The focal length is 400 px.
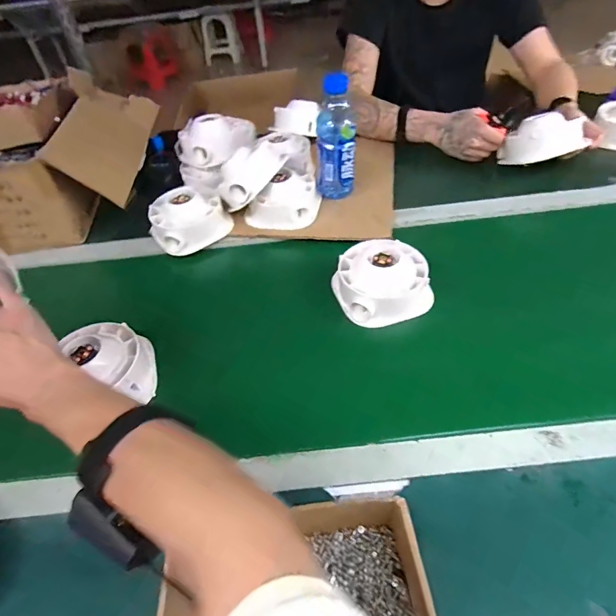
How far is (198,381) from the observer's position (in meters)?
0.79

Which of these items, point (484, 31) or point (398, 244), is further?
point (484, 31)

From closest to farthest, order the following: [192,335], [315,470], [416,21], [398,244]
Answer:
[315,470]
[398,244]
[192,335]
[416,21]

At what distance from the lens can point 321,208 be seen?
30.14 inches

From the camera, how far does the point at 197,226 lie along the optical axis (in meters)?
0.71

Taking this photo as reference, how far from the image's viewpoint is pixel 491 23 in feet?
3.49

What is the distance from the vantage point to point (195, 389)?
79.0 cm

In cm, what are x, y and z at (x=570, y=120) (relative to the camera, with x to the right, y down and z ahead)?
(47.6, -34.1, 73.3)

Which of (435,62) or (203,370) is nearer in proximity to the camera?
(203,370)

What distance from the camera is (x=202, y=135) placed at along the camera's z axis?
0.78 metres

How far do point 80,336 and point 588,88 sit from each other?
2670 mm

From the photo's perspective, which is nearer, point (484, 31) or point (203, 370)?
point (203, 370)

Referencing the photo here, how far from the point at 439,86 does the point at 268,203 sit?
74.3 centimetres

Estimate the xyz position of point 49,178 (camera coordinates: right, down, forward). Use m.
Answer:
(-0.416, -0.208, 0.645)

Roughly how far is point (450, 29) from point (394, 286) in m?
0.88

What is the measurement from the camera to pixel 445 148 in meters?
0.82

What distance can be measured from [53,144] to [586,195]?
95.0cm

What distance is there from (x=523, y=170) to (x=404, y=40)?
489mm

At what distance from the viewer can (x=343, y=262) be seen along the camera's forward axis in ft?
2.00

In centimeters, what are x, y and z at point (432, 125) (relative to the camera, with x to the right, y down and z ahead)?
(25.2, -37.1, 81.7)

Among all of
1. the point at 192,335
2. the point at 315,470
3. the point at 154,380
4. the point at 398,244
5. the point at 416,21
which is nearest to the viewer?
the point at 315,470

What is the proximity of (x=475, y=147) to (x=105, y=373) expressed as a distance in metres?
0.75

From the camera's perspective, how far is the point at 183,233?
0.70 meters
